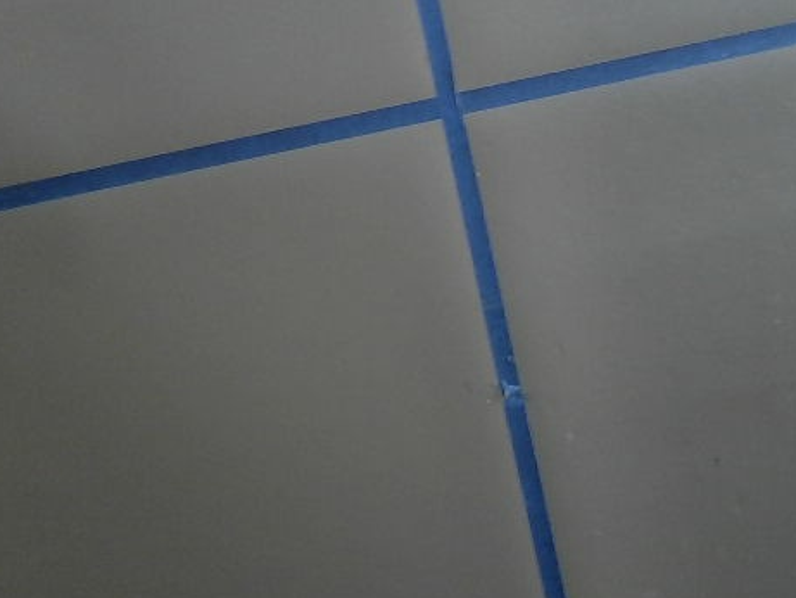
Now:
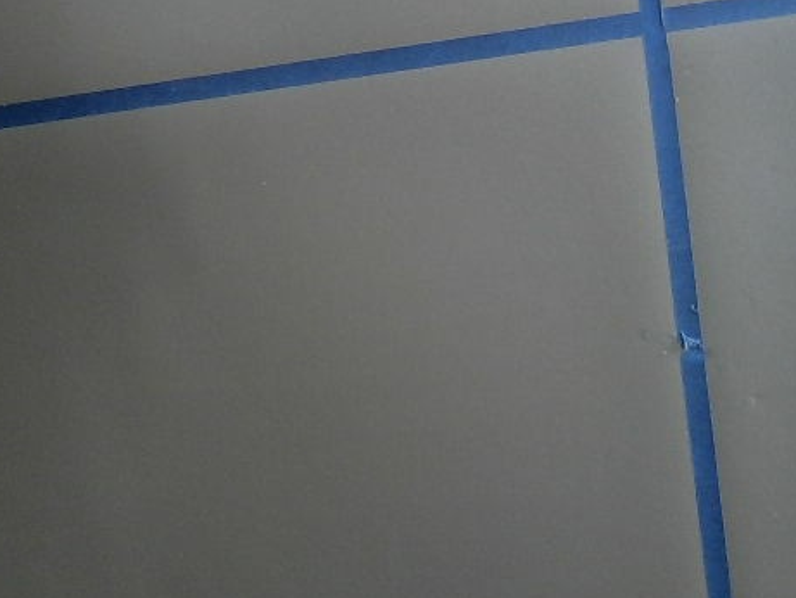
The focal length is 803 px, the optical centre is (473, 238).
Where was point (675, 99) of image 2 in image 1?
[477, 173]
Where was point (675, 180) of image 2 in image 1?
[484, 247]
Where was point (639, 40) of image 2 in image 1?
[439, 123]
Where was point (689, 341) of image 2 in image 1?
[509, 388]
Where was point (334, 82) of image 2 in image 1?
[157, 180]
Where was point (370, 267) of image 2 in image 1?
[210, 350]
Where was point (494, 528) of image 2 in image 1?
[350, 575]
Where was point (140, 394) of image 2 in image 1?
[0, 491]
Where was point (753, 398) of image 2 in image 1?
[570, 434]
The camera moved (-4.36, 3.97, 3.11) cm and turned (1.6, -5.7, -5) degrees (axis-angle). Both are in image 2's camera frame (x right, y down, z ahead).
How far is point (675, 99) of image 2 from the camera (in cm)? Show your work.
In image 1: (477, 173)
Lens distortion: small
Without the rotation = (477, 173) rotated by (-1.6, 5.7, 5) degrees = (562, 199)
Disparity in x = 562 - 675 = -113 px
Pixels from centre = 562 - 473 = 89 px
Depth = (focal length * move right - pixels from centre * move ahead) / disparity = (803 * (-4.36) - 89 * 3.11) / (-113) = (-3501.08 - 276.79) / (-113) = -3777.87 / (-113) = 33.4 cm
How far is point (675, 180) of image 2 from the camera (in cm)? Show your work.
In image 1: (484, 247)
Lens distortion: small
Without the rotation = (484, 247) rotated by (-1.6, 5.7, 5) degrees = (562, 274)
Disparity in x = 562 - 675 = -113 px
Pixels from centre = 562 - 473 = 89 px
Depth = (focal length * move right - pixels from centre * move ahead) / disparity = (803 * (-4.36) - 89 * 3.11) / (-113) = (-3501.08 - 276.79) / (-113) = -3777.87 / (-113) = 33.4 cm
